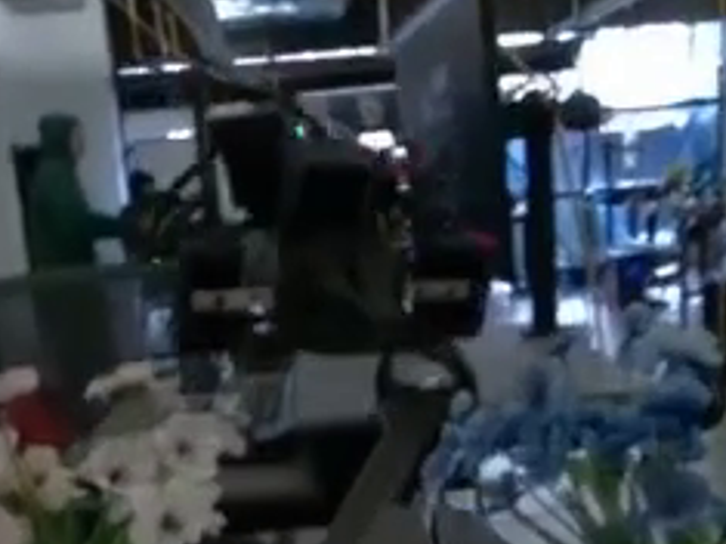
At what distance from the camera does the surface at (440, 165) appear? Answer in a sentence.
Relative to the camera, the surface at (440, 165) sits at a depth of 55.5 in.

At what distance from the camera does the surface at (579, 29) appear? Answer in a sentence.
Relative to the camera, the surface at (579, 29) sits at a depth of 225.6 in.

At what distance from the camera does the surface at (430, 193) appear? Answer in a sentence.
Relative to the camera, the surface at (430, 193) sits at a depth of 57.3 in.

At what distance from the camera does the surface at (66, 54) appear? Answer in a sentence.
Relative to the camera, the surface at (66, 54) sits at a depth of 223.6 in.

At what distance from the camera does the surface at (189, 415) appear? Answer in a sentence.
Relative to the camera, the surface at (189, 415) sits at a depth of 19.6 in.

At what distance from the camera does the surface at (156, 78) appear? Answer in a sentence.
Relative to the camera, the surface at (156, 78) sits at a depth of 220.7 in.

